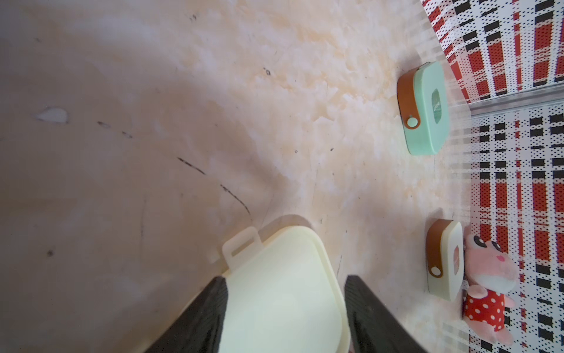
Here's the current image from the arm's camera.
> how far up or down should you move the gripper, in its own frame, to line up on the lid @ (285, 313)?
Down 4.5 cm
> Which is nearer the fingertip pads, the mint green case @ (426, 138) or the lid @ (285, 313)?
The lid
